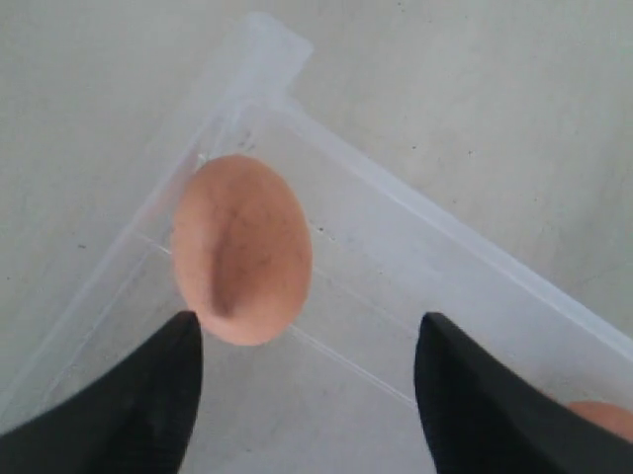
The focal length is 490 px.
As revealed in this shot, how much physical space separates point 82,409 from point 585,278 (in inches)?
8.76

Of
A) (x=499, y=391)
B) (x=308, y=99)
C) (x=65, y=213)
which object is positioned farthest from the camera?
(x=308, y=99)

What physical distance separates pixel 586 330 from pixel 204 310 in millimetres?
178

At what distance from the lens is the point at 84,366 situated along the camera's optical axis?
162 mm

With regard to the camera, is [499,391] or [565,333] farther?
[565,333]

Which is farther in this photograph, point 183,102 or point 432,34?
point 432,34

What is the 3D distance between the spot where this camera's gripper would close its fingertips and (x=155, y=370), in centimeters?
4.3

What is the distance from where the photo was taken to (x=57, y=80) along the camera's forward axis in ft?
0.60

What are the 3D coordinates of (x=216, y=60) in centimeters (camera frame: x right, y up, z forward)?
(-4.1, 6.4, 20.2)

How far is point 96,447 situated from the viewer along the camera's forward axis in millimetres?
64

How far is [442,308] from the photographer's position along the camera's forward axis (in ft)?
0.67

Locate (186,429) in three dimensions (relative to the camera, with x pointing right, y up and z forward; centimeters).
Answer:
(-2.8, -4.6, 10.6)

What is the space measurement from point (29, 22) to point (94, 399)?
0.16 metres

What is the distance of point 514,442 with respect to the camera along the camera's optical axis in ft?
0.23

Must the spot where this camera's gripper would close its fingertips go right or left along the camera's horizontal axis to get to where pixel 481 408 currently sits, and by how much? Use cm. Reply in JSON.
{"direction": "right", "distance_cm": 2.9}

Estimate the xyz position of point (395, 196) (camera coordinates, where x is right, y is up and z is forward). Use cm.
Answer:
(3.5, 0.9, 21.1)

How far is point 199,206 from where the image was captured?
0.14 metres

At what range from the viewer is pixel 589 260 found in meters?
0.23

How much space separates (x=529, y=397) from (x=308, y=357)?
0.11m

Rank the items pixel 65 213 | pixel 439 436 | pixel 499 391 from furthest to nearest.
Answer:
1. pixel 65 213
2. pixel 439 436
3. pixel 499 391

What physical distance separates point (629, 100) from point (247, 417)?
0.817 ft

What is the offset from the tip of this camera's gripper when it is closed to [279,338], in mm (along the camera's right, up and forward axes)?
(-13, -14, 61)

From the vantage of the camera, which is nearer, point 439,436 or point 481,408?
point 481,408

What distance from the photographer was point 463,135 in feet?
0.75

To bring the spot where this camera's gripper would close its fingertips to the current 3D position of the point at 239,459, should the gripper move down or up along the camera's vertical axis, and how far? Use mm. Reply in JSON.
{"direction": "down", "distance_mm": 52}

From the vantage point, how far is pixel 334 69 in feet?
0.71

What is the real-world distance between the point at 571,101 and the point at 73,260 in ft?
0.79
